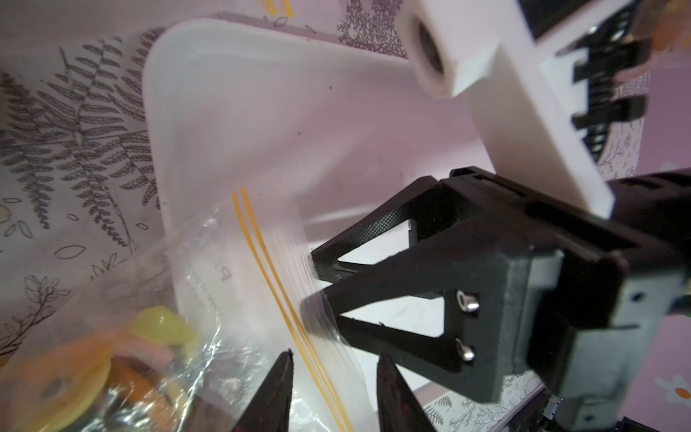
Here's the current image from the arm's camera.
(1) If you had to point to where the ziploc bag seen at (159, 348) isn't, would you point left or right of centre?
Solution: right
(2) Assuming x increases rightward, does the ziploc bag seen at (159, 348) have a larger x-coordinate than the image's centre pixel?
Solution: no
